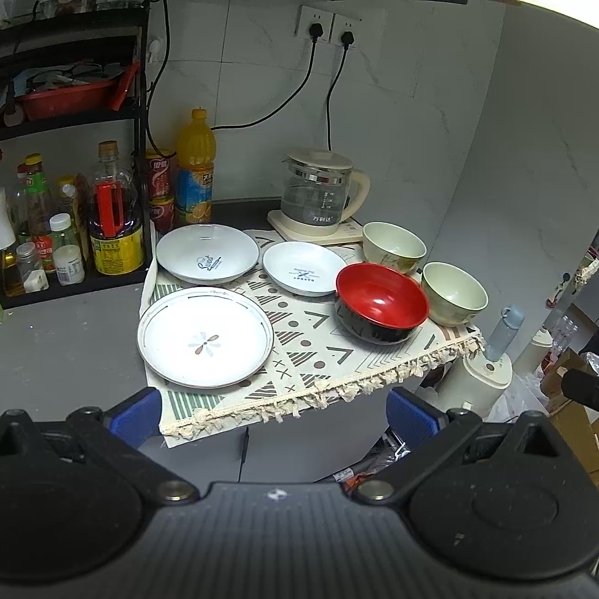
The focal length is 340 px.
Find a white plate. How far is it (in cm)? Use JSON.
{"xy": [203, 337], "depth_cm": 50.9}
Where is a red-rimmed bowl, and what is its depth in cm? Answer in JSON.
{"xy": [380, 304], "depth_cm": 60.1}
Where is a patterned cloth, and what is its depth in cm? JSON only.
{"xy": [316, 365], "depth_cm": 50.8}
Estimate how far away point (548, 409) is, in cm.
94.2
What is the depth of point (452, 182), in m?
1.126
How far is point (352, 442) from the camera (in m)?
0.834
